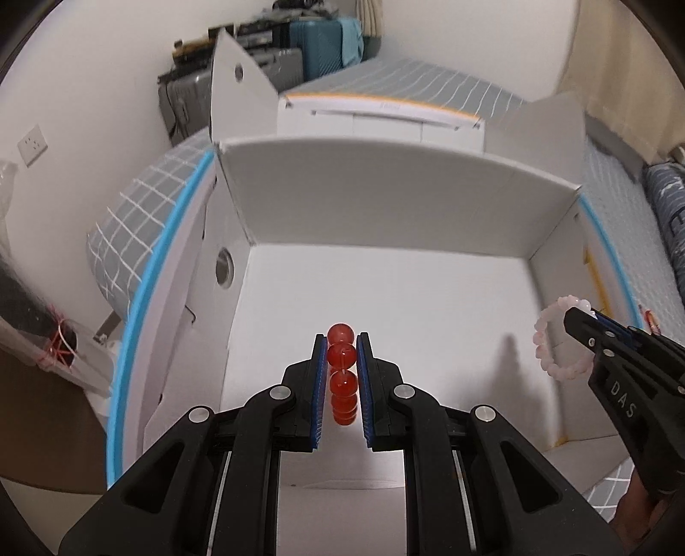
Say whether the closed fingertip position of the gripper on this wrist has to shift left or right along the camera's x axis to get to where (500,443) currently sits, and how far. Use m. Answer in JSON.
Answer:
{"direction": "right", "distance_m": 0.042}

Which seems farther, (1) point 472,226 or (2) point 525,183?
(1) point 472,226

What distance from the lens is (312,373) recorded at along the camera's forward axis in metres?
0.089

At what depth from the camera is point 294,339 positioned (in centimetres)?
21.6

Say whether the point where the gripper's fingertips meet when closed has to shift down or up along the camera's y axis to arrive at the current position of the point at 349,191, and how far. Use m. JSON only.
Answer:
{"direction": "up", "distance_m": 0.108}

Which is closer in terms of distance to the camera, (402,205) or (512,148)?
(402,205)

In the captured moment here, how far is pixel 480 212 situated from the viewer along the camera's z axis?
0.707 ft

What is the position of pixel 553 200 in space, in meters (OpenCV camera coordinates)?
(0.208, -0.079, 0.186)

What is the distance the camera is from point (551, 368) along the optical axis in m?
0.116

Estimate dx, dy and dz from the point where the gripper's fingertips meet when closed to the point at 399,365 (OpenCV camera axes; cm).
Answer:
(4.9, 3.4, 7.5)

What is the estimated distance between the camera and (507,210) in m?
0.209

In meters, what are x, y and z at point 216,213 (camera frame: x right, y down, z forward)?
(-0.095, -0.052, 0.181)

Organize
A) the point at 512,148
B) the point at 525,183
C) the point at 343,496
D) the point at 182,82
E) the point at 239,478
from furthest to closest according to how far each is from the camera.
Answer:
the point at 182,82
the point at 512,148
the point at 525,183
the point at 343,496
the point at 239,478

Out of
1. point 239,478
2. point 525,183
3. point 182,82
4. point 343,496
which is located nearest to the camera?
point 239,478

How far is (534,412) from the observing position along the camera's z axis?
0.575ft

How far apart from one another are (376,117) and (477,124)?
180mm

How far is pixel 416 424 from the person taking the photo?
6.1cm

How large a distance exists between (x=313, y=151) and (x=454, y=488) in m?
0.198

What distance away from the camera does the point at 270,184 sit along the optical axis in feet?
0.650

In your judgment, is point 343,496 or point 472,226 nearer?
point 343,496

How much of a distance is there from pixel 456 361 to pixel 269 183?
8.55 inches

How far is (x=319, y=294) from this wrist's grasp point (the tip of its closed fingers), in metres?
0.112

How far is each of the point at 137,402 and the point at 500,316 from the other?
29.4 cm

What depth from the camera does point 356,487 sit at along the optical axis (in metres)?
0.152

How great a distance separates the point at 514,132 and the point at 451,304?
0.275m

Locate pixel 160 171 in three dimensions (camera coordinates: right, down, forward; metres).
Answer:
(-0.309, -0.188, 0.346)

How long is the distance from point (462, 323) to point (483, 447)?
0.631 ft
